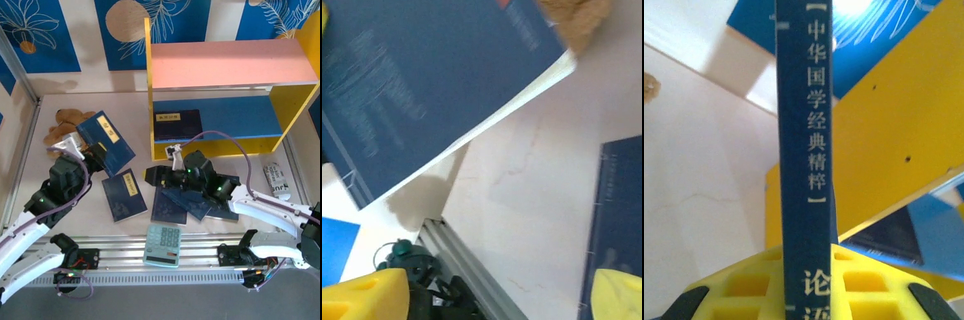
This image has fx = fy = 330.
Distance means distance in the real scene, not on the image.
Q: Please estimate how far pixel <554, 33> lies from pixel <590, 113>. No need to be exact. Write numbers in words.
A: twenty-eight centimetres
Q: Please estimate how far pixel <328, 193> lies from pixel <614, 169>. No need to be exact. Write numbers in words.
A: fifty-one centimetres
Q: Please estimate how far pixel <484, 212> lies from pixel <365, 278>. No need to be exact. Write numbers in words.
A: forty-four centimetres
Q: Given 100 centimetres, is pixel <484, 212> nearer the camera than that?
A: yes
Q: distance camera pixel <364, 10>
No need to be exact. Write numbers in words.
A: sixteen centimetres
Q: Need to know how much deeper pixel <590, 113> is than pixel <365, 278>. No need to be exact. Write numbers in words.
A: thirty centimetres
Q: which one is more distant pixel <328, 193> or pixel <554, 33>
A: pixel <328, 193>
